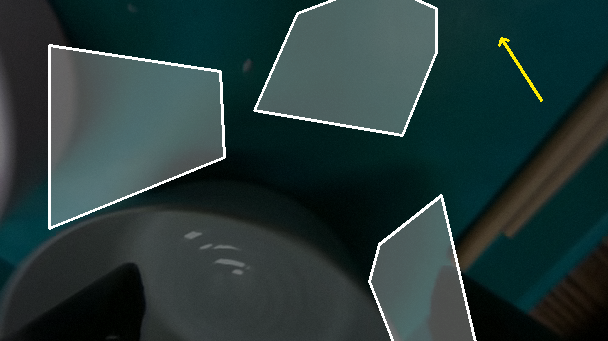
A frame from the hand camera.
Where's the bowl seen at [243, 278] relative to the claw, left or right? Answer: left
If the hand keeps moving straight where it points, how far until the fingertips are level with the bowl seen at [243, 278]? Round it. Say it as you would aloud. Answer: four centimetres
